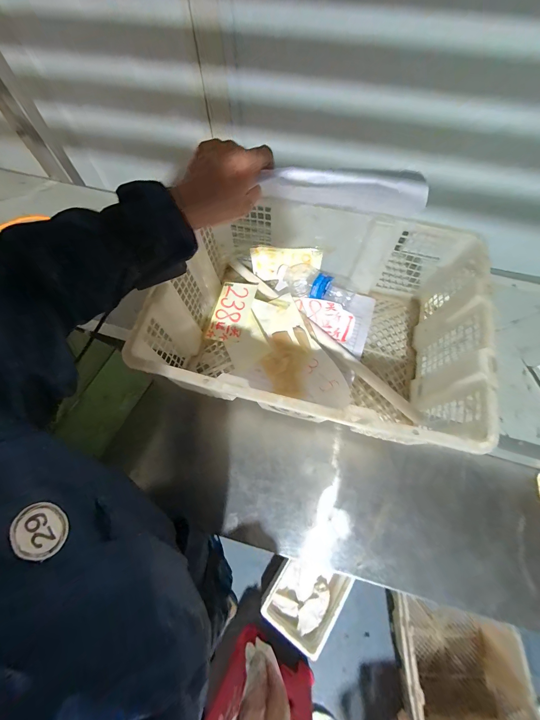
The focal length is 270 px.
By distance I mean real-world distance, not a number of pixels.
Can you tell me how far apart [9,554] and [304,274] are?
55.3cm

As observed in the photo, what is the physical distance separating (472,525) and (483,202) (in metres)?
0.65

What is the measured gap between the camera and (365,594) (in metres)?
1.03

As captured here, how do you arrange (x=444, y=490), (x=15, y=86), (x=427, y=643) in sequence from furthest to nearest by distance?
1. (x=427, y=643)
2. (x=15, y=86)
3. (x=444, y=490)

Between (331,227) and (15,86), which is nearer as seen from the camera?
(331,227)

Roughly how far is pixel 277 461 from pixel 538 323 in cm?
58.4

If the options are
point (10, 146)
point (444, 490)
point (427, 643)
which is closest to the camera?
point (444, 490)

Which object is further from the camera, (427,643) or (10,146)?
(427,643)

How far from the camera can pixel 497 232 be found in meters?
0.65

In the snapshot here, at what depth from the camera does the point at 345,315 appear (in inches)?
20.45

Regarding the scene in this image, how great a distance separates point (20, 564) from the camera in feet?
0.48

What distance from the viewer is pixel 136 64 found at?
534 mm

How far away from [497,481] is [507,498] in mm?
32

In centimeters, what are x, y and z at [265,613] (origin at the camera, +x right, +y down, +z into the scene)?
(-1.5, 84.7, 91.5)

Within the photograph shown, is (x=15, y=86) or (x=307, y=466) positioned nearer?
(x=307, y=466)

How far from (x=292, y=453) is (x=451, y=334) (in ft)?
1.13

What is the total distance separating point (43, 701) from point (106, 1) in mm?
846

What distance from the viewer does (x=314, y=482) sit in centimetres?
50.4

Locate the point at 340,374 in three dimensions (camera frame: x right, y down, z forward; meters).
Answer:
(0.124, 0.025, 0.485)

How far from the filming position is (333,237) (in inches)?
19.78

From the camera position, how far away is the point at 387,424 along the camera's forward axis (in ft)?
1.04

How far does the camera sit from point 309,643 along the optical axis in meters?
0.91

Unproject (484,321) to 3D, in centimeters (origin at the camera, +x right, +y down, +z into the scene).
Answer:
(29.3, -5.3, 37.5)
